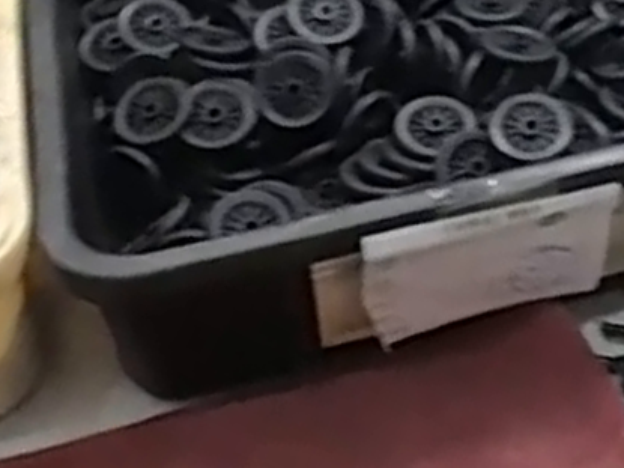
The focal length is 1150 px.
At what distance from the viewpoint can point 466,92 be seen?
1.807 ft

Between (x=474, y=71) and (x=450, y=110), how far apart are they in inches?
0.99

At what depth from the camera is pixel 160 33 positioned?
23.65 inches

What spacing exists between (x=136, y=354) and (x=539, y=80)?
0.758 ft

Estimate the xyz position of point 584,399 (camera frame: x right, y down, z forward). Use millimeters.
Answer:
(113, 68, 476)

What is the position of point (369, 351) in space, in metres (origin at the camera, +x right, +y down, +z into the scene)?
(0.025, 0.049, 0.496)

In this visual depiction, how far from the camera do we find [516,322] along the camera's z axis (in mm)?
503

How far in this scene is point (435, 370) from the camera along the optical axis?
19.35 inches

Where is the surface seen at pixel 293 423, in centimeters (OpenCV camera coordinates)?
(-0.6, 7.6, 48.0)

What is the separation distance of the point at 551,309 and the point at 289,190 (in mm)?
132

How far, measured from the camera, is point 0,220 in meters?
0.462

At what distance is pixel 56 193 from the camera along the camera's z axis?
1.551ft

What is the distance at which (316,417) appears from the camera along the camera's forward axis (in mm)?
481

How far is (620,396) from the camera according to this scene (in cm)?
47.7

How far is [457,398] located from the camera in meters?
0.483

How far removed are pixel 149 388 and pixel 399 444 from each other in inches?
4.55
